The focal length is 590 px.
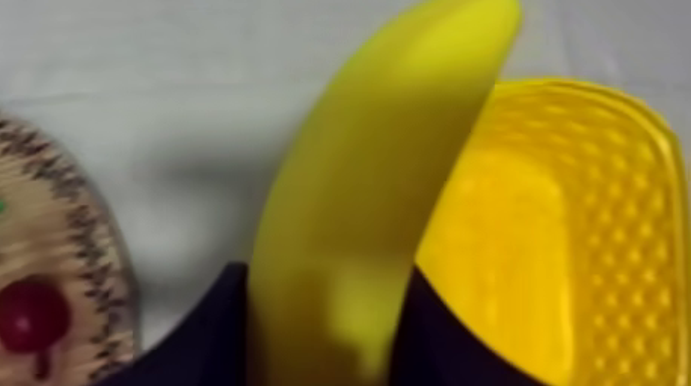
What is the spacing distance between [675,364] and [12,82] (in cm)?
46.7

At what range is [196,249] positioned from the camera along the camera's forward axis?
0.359 metres

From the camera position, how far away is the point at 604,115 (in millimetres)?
319

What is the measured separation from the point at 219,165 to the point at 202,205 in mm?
28

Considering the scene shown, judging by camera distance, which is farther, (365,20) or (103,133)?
(365,20)

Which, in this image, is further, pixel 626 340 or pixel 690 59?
pixel 690 59

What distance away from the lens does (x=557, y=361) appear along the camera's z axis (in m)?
0.373

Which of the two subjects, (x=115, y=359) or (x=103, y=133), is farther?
(x=103, y=133)

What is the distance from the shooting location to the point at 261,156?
373 millimetres

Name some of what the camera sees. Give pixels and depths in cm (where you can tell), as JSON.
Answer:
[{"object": "banana", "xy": [380, 178]}, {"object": "basket", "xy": [587, 238], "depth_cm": 37.2}]

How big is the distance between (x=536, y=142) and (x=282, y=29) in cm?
18.6

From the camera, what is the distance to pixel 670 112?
418mm

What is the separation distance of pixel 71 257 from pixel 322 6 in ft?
0.779

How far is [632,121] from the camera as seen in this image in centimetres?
31.1

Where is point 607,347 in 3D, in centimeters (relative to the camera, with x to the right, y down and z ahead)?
(17.2, 10.3, 35.0)

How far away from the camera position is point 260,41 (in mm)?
385

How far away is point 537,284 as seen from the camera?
0.381 m

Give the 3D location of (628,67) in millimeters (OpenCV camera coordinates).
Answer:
(224, -99, 419)
